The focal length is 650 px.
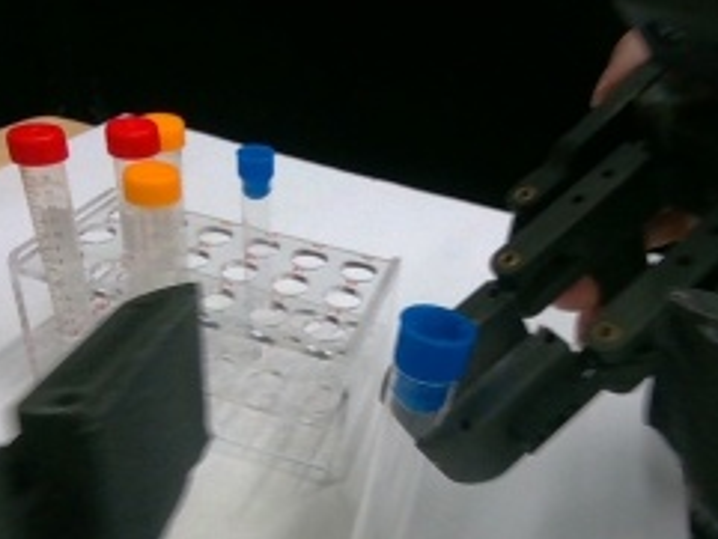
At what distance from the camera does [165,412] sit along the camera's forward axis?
83 millimetres

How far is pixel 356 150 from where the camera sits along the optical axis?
1.105 metres

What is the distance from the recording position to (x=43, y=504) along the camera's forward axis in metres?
0.069

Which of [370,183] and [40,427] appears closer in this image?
[40,427]

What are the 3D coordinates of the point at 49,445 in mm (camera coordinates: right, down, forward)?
(-33, 19, 68)

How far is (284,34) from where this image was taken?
1100mm

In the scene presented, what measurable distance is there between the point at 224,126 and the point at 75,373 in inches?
49.89

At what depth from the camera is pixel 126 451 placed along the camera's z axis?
7.3 cm

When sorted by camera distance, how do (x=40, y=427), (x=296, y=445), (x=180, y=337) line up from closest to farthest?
(x=40, y=427), (x=180, y=337), (x=296, y=445)

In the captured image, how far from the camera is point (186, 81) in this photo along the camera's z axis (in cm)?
130.1

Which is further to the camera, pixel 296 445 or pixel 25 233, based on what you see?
pixel 25 233

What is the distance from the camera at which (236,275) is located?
29.3 cm

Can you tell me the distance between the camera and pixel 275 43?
111.9cm

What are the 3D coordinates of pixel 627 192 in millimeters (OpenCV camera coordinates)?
(71, -20, 171)

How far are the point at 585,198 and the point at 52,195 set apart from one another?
20.4 cm

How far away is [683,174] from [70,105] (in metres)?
1.536

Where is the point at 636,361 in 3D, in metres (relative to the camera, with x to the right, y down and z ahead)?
(0.061, 0.020, 0.141)

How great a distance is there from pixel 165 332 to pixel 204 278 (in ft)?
0.662

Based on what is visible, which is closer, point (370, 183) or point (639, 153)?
point (639, 153)

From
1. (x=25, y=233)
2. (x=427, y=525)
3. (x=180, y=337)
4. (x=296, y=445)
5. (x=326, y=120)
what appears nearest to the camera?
(x=180, y=337)

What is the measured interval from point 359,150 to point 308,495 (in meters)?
0.881

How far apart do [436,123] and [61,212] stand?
2.602 feet

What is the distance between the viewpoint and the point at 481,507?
0.908 ft
